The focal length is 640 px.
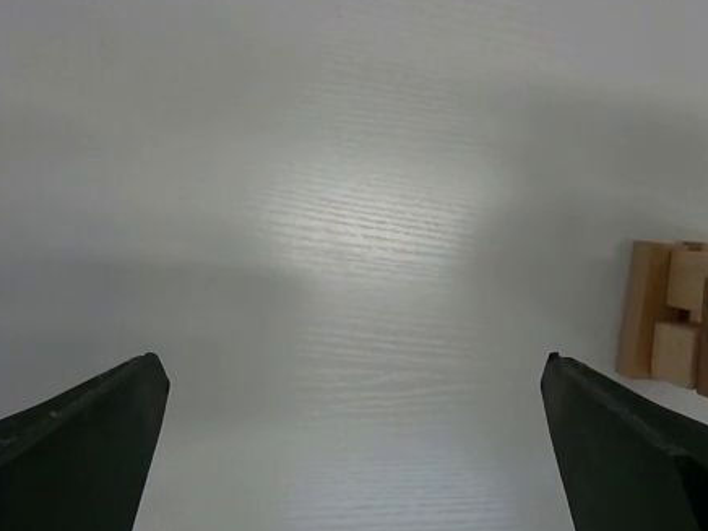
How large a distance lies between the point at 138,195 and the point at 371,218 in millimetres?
104

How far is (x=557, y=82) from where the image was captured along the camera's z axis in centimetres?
32.0

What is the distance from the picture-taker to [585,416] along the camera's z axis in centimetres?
11.7

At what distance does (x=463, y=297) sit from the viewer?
12.51 inches

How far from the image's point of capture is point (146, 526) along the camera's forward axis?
0.952 ft

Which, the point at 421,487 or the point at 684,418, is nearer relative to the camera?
the point at 684,418

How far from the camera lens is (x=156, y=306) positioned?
28.3 cm

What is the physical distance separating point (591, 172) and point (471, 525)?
0.645ft

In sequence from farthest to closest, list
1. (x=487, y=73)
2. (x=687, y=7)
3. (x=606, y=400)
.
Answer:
(x=687, y=7)
(x=487, y=73)
(x=606, y=400)

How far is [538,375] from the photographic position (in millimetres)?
332

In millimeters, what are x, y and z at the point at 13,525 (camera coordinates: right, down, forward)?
(-47, 36, 88)

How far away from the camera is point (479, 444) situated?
327mm

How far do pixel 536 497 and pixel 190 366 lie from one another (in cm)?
19.8

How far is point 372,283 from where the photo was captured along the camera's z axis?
30.6 cm

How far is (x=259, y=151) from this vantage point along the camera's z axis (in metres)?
0.288

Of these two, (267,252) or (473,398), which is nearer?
(267,252)

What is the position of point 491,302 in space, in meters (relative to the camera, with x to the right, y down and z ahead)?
(0.070, 0.019, 0.321)

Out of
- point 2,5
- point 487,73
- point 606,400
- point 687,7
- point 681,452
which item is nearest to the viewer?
point 681,452

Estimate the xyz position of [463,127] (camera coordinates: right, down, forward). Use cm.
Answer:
(5.3, -6.7, 31.0)

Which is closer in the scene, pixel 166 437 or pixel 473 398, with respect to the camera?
pixel 166 437

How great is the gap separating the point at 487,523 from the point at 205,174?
0.230 meters

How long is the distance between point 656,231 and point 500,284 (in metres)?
0.097

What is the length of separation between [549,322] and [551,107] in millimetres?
110
